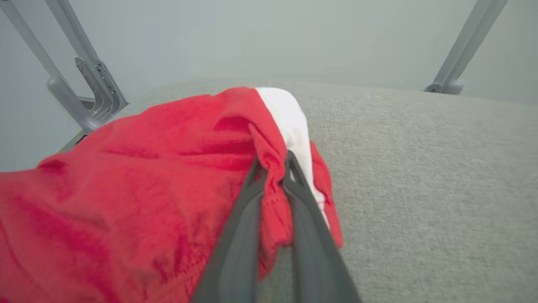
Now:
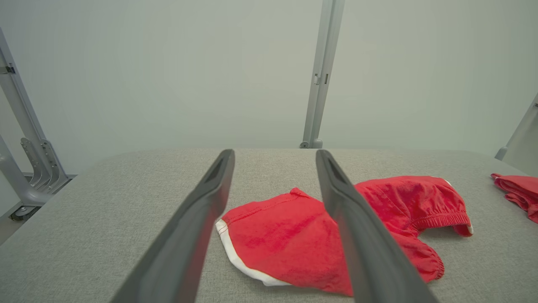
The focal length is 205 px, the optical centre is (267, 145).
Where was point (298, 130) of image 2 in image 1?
[434, 63]
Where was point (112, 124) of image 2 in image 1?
[168, 42]
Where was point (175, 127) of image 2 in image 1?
[246, 48]
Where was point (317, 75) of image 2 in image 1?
out of view
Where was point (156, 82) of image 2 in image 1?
out of view
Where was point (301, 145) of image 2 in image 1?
[427, 88]
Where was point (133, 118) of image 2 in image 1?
[192, 32]
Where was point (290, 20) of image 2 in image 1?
out of view
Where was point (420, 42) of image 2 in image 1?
out of view
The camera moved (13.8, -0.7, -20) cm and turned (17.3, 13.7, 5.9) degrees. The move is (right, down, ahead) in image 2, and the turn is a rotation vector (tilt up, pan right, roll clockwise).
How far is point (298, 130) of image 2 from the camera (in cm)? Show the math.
In image 1: (434, 63)
Lens distortion: too large to triangulate
Depth by eye ≈ 80.1 cm
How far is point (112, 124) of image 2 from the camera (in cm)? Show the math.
In image 1: (168, 42)
Lens distortion: small
Corrected for the turn = (168, 42) rotated by (-17.3, -13.7, -5.9) degrees = (104, 115)
Disparity in y = 115 - 124 = -9 px, too small to triangulate
Depth by eye ≈ 72.4 cm
